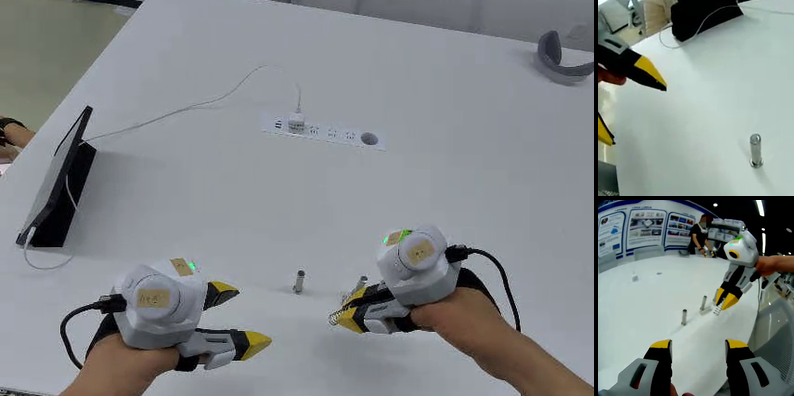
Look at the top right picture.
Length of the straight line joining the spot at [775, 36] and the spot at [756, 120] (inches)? Around 10.5 inches.
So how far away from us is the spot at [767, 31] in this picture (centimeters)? Around 42.7 centimeters.
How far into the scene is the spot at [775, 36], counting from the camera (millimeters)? Around 404 millimeters.
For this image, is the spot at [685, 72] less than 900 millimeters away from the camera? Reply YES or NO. YES.
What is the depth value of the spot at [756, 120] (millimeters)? Around 250 millimeters.
